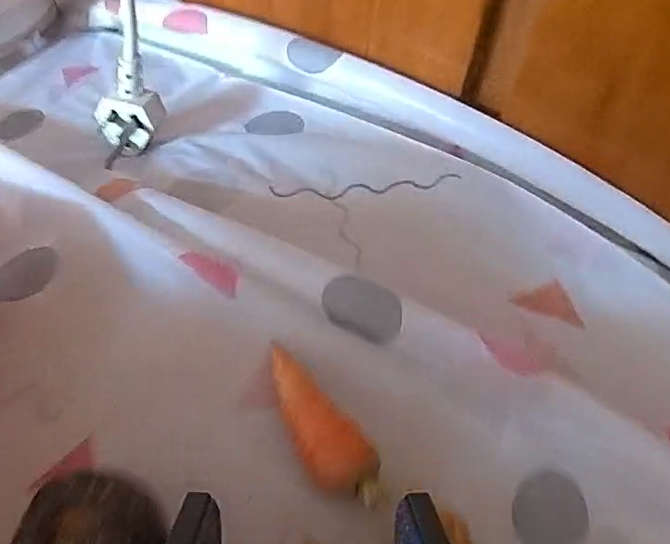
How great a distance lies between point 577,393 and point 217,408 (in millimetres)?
123

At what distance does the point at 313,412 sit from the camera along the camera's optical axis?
17.7 cm

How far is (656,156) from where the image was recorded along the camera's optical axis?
0.250 metres

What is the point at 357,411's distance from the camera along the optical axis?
190mm

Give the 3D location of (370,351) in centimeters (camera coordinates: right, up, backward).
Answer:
(1.3, -2.8, -19.9)

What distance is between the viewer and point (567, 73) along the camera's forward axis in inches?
10.11

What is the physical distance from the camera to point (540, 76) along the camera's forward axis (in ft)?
0.873

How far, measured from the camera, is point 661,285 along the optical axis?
0.238 m

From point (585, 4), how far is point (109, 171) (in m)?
0.240

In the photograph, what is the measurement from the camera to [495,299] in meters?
0.233

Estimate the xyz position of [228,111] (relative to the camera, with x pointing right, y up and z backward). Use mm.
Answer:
(-57, 89, -302)

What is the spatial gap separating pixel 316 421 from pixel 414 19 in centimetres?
22.1

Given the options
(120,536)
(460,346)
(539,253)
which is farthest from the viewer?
(539,253)

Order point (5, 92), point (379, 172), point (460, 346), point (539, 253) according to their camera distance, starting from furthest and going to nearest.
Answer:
point (5, 92) → point (379, 172) → point (539, 253) → point (460, 346)

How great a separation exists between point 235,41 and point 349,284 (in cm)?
19.2

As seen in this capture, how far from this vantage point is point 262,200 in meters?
0.253

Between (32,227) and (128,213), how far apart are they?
4.5 cm

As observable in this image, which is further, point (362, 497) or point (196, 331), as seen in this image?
point (196, 331)

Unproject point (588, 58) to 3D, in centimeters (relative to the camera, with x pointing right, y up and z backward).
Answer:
(12.3, 10.8, -24.6)

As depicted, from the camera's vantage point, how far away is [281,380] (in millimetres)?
188

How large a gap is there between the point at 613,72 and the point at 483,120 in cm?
7.3

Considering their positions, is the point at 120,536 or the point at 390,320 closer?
the point at 120,536

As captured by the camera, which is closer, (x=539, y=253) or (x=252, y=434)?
(x=252, y=434)
